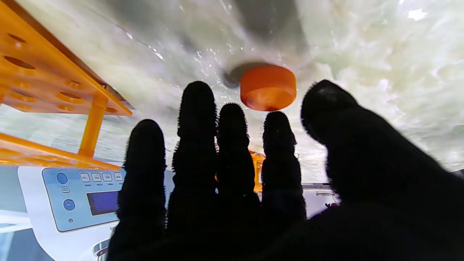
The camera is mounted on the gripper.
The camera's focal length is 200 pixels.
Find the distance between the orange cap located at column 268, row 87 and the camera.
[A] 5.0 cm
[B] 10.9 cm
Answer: B
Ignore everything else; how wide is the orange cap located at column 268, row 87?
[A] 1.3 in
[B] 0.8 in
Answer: A
